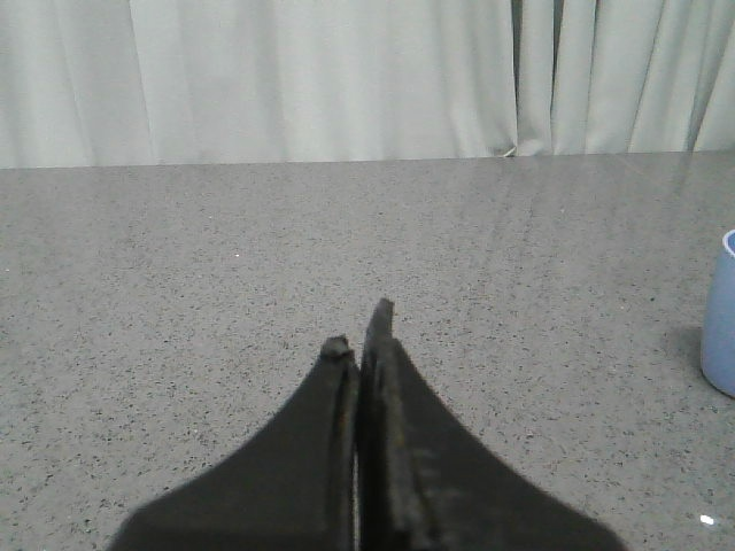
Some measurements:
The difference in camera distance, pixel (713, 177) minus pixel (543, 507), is 71 cm.
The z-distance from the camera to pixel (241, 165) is 81 cm.
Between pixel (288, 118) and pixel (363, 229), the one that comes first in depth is pixel (363, 229).
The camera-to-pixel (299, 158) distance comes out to 83 cm.
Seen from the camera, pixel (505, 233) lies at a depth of 62 cm.
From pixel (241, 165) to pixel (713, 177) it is 65 cm.
